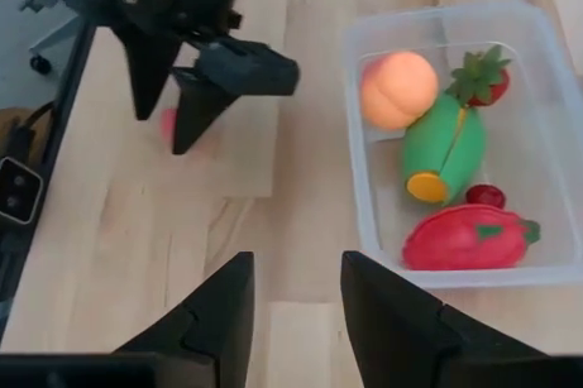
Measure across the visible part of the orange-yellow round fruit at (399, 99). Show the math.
True size: about 4.8 cm
Endpoints: (399, 51), (399, 128)
Apparent size = 128 - 51 = 77 px
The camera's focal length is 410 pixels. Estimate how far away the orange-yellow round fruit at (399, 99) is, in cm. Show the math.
Distance = focal length * true size / apparent size = 410 * 4.8 / 77 = 25.6 cm
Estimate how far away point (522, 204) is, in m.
0.264
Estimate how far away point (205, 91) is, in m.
0.271
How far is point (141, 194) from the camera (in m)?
0.329
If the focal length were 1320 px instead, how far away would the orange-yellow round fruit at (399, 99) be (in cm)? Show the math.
Distance = focal length * true size / apparent size = 1320 * 4.8 / 77 = 82.3 cm
